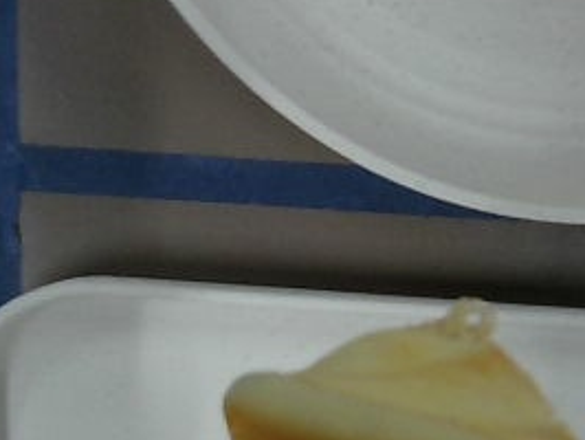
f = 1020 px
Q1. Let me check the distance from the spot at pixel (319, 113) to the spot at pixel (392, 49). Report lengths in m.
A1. Approximately 0.026 meters.

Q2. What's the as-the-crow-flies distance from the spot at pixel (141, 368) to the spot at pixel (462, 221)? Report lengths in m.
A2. Approximately 0.077 meters.

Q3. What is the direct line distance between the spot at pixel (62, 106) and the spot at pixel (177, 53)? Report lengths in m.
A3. Approximately 0.026 meters.

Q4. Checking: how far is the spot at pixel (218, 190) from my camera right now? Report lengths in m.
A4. Approximately 0.219 meters.

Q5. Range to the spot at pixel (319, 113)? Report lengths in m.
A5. Approximately 0.189 meters.

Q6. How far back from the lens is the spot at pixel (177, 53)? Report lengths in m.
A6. Approximately 0.213 meters.

